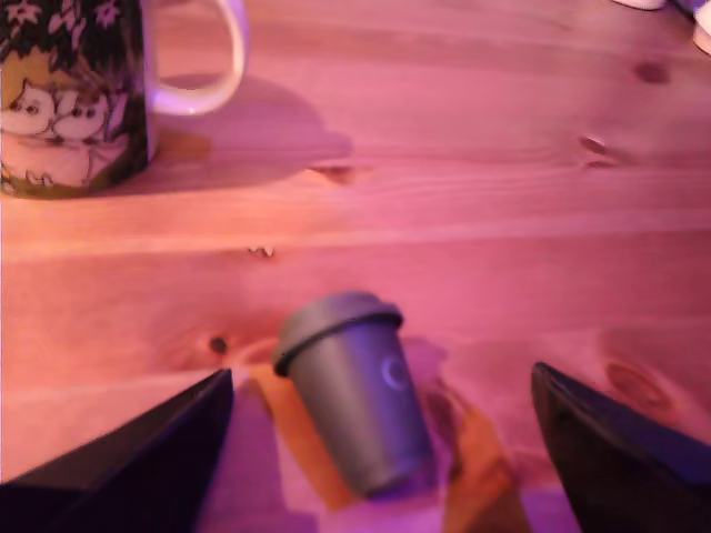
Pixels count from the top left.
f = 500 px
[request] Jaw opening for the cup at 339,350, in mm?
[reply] 26
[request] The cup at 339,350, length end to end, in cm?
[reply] 4.3
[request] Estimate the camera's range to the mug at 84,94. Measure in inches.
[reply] 5.8
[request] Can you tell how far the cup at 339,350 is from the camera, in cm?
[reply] 11.4
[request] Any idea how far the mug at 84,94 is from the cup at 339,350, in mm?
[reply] 106
